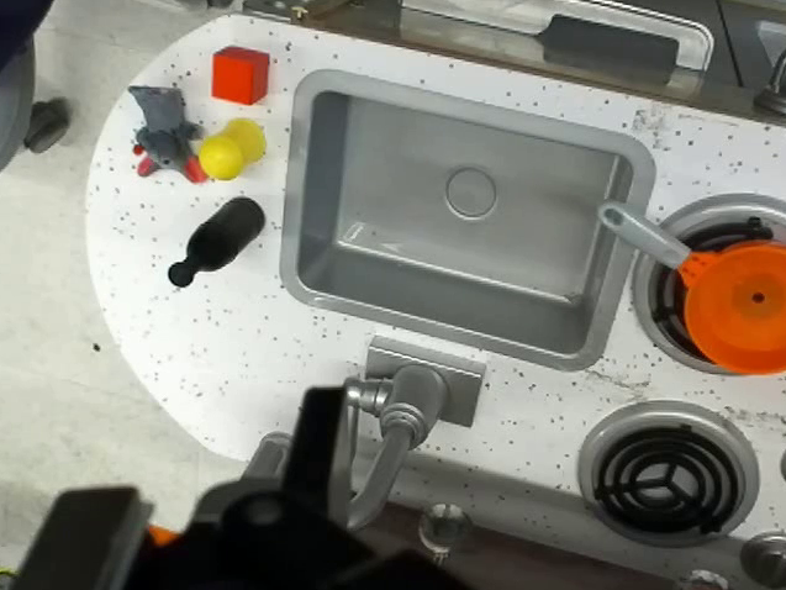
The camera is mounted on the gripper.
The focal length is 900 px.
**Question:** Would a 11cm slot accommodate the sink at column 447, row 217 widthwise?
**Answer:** nope

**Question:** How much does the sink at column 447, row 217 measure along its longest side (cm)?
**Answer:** 25.1

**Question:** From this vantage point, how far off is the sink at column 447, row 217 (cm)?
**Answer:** 71.3

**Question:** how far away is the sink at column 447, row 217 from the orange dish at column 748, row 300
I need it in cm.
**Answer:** 24.0

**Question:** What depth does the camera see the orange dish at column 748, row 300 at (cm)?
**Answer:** 59.3

